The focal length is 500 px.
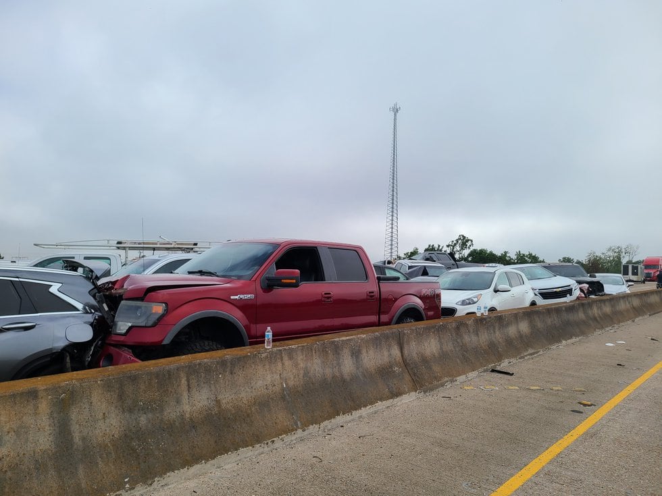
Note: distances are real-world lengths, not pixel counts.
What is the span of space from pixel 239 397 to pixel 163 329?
1.11 meters

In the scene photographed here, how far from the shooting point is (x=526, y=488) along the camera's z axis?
3680 mm

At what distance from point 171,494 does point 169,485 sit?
0.36 ft

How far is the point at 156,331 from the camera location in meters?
4.80

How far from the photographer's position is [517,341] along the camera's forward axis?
8812mm

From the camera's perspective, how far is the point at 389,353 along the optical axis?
5969 millimetres

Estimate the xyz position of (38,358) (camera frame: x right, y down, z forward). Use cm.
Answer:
(-262, 100, 446)

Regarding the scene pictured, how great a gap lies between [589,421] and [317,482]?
316 cm

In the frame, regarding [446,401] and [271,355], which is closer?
[271,355]

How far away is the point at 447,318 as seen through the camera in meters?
7.60

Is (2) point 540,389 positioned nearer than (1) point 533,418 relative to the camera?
No

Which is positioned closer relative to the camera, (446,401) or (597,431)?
(597,431)

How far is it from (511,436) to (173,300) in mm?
3533

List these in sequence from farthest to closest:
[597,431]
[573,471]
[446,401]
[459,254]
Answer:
[459,254]
[446,401]
[597,431]
[573,471]

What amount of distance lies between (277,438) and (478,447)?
1793 mm

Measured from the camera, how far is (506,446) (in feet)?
14.7

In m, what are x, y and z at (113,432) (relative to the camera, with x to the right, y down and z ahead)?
(-1.50, 1.27, 3.41)

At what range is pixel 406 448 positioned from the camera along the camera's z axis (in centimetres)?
441

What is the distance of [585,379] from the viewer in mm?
7070

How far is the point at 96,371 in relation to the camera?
3.64 m

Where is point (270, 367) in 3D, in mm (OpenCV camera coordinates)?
(-560, 1108, 4602)

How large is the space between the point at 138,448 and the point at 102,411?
370 millimetres

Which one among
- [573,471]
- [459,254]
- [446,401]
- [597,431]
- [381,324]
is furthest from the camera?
[459,254]
